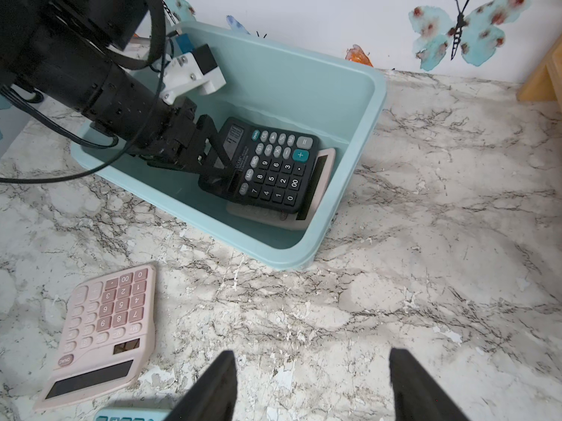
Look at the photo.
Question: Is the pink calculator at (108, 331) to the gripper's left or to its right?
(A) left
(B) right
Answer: (A) left

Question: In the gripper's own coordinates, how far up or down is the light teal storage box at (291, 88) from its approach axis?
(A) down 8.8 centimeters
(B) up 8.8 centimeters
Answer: (B) up 8.8 centimeters

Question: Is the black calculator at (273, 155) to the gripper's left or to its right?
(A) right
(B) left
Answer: (B) left

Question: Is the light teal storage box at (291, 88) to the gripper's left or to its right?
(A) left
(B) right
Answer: (A) left

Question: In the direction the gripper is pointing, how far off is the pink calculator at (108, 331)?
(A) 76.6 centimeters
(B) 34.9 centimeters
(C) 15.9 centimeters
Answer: (C) 15.9 centimeters

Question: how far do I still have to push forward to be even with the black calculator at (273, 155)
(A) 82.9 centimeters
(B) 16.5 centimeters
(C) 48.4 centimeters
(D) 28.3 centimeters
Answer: (D) 28.3 centimeters

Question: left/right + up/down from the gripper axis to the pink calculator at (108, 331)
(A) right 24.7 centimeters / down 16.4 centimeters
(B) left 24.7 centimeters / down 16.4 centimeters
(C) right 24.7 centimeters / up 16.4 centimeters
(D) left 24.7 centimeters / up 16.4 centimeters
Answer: (B) left 24.7 centimeters / down 16.4 centimeters

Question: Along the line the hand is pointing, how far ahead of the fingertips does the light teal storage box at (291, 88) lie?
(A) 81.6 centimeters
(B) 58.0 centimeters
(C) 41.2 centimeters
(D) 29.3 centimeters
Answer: (D) 29.3 centimeters

